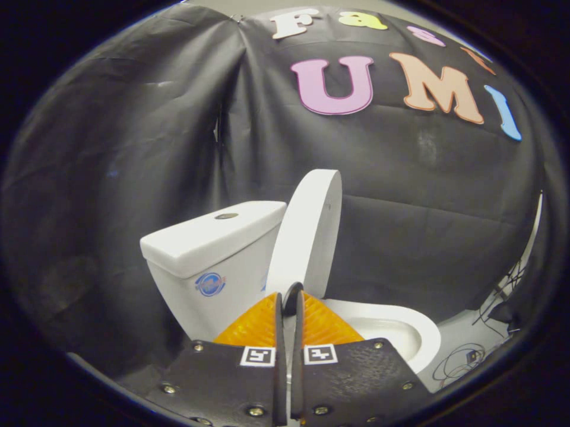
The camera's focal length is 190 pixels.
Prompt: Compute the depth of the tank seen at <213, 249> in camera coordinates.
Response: 25.0 centimetres

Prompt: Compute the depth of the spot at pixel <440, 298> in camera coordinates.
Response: 56.2 centimetres

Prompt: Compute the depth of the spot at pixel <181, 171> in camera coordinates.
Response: 54.4 centimetres

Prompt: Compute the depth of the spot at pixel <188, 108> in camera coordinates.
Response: 50.9 centimetres

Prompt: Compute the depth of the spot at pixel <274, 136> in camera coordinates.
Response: 77.8 centimetres

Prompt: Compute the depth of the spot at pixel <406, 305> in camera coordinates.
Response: 64.5 centimetres

